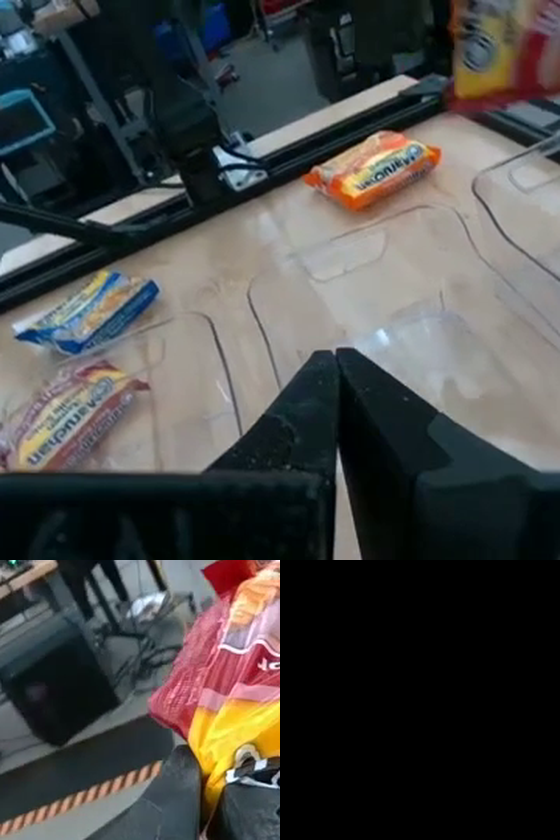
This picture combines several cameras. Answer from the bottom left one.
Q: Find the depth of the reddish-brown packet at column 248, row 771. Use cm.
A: Around 8.5 centimetres
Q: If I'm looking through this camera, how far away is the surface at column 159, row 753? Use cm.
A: Around 194.4 centimetres
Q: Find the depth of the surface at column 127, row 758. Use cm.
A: Around 201.7 centimetres
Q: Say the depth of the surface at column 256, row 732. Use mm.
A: Around 89 millimetres
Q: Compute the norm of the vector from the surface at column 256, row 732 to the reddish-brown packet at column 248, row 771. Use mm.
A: Around 9 millimetres
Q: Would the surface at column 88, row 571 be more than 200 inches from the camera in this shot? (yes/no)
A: No
